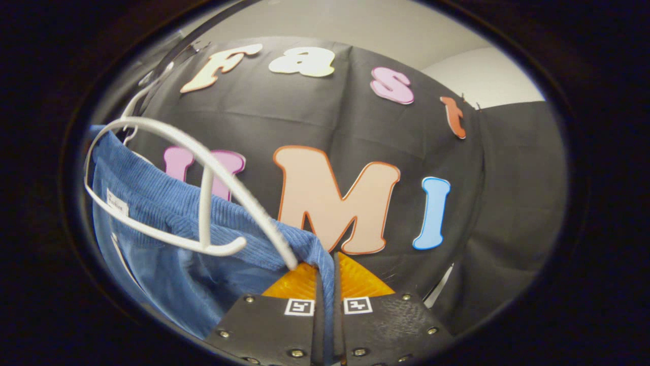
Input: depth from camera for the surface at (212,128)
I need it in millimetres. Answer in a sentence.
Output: The surface at (212,128) lies at roughly 335 mm from the camera.
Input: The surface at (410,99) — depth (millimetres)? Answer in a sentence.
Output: Judging by eye, the surface at (410,99) is 494 mm from the camera.
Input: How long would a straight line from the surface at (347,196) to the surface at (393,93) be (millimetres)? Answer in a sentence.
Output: Measured point to point, the surface at (347,196) and the surface at (393,93) are 483 mm apart.
